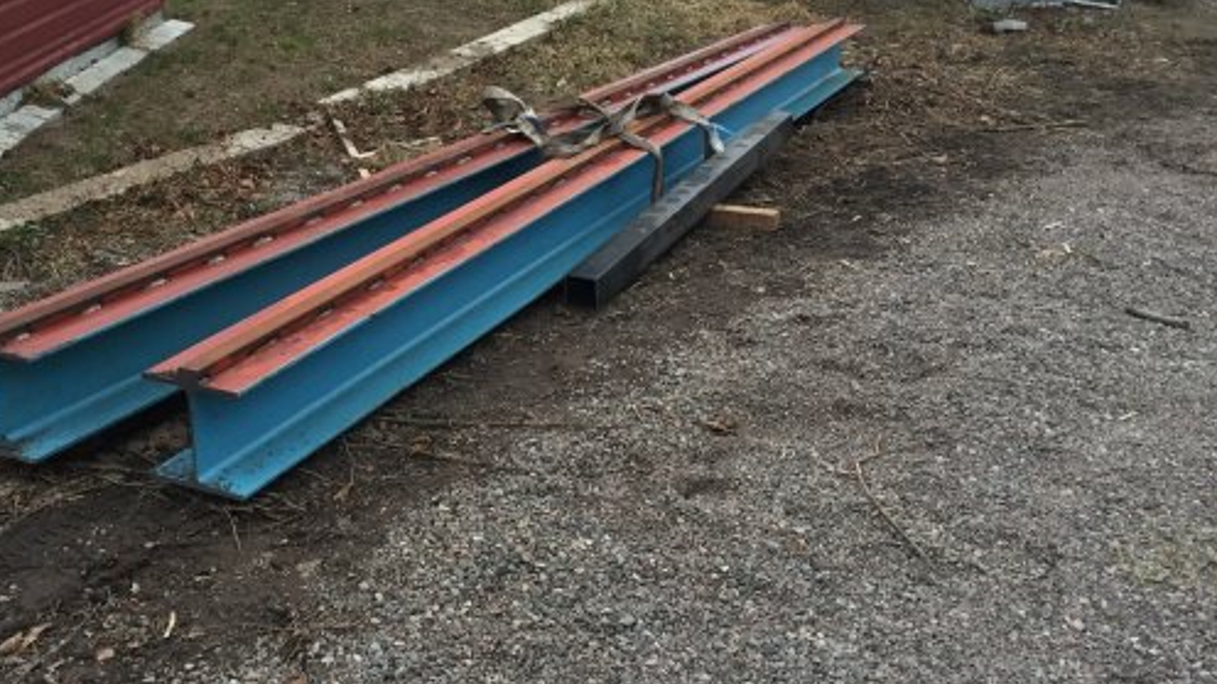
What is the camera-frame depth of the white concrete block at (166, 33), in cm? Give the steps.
Opposite edges: (130, 47), (185, 20)
Actual size across the line of sight: about 37.8 cm
Size in pixels = sqrt((185 - 130)^2 + (47 - 20)^2) = 61 px
Focal length: about 1490 px
Depth = focal length * actual size / size in pixels = 1490 * 37.8 / 61 = 923.3 cm
